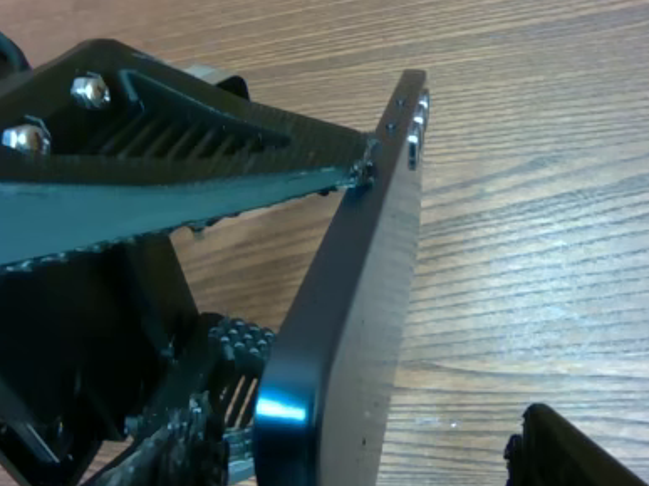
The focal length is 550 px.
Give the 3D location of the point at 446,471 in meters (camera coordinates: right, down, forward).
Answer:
(0.067, 0.125, 0.293)

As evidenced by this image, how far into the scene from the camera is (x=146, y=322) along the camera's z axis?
17.8 centimetres

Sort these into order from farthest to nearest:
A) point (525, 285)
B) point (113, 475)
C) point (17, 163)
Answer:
point (525, 285)
point (17, 163)
point (113, 475)

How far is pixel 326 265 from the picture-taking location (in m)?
0.083

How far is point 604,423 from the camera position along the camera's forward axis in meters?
0.274

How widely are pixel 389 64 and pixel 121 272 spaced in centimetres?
26.1

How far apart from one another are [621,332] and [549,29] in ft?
0.643

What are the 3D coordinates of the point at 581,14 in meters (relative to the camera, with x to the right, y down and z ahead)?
(0.165, -0.148, 0.331)

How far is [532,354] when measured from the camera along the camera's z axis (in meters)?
0.293

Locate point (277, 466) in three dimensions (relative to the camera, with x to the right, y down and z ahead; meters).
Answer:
(-0.005, 0.026, 0.064)

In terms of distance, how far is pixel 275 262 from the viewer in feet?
1.166

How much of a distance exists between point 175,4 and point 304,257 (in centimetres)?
24.2

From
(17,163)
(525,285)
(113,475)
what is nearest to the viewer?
(113,475)

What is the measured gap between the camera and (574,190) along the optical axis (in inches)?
12.07

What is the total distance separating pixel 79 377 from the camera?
5.95 inches

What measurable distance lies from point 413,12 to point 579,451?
35.6cm

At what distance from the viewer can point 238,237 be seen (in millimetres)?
368

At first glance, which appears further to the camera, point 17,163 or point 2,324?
point 2,324

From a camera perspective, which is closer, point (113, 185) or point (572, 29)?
point (113, 185)

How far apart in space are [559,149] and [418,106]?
0.204 meters

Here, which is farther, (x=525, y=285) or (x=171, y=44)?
(x=171, y=44)

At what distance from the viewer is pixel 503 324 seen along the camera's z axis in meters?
0.301

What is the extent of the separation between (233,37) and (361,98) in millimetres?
118
